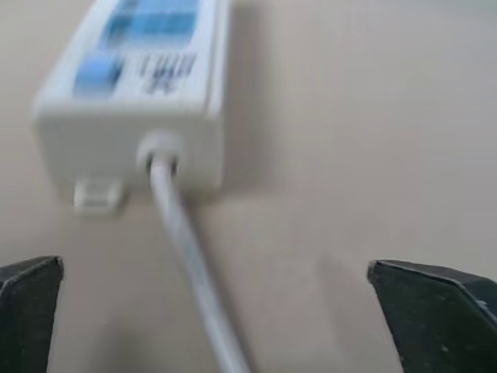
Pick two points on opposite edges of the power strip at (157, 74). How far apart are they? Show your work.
Physical size ~ 6.0 cm
Edges: (53, 70), (224, 78)
Size in the image = sqrt((224 - 53)**2 + (78 - 70)**2) = 171 px
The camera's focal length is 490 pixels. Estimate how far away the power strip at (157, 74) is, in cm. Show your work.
Distance = focal length * physical size / size in the image = 490 * 6.0 / 171 = 17.2 cm
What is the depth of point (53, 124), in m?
0.158
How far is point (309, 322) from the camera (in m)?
0.144
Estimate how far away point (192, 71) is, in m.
0.166
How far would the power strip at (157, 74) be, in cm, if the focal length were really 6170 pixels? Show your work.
Distance = focal length * physical size / size in the image = 6170 * 6.0 / 171 = 216.5 cm
